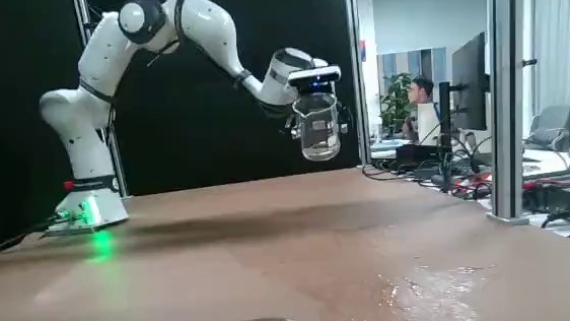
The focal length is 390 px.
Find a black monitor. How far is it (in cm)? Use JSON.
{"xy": [470, 80], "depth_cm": 146.4}
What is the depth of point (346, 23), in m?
1.75
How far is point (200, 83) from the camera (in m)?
1.75
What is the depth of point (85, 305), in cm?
57.7
